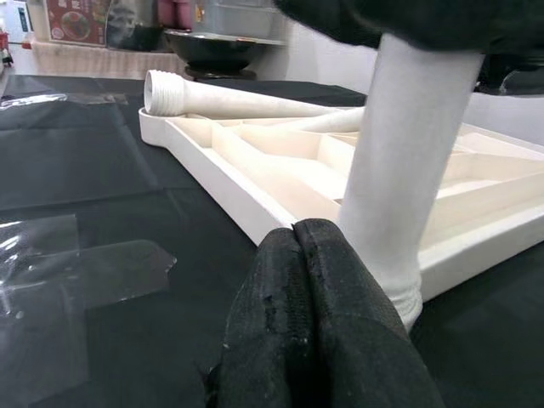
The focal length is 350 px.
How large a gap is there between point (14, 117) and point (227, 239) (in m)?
0.360

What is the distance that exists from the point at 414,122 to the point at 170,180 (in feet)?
0.802

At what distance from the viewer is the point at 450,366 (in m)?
0.176

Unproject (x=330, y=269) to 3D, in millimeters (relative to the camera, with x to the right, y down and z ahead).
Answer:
(11, 13, 68)

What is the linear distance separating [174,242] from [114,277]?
48 mm

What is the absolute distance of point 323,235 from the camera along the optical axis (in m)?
0.081

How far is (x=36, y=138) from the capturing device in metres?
0.376

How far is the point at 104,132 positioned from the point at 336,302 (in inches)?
16.97

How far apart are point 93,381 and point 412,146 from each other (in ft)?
0.538

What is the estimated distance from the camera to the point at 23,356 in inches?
5.93

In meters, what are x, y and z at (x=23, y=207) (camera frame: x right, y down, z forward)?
(-0.187, 0.004, 0.253)

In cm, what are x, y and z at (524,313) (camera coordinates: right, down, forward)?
(16.1, 7.2, 22.4)

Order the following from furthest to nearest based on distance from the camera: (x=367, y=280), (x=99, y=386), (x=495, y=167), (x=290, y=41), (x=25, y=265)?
(x=290, y=41), (x=495, y=167), (x=25, y=265), (x=99, y=386), (x=367, y=280)

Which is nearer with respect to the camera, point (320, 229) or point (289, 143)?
point (320, 229)

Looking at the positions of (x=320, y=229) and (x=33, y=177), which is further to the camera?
(x=33, y=177)

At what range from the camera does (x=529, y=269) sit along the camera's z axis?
0.887ft

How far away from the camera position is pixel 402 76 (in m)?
0.130

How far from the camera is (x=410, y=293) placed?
166mm

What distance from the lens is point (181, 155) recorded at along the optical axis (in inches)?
13.88

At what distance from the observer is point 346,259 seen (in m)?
0.071

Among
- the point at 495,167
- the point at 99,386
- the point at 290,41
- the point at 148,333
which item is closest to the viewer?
the point at 99,386

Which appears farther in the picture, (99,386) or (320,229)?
(99,386)

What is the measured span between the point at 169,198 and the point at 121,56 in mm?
1178
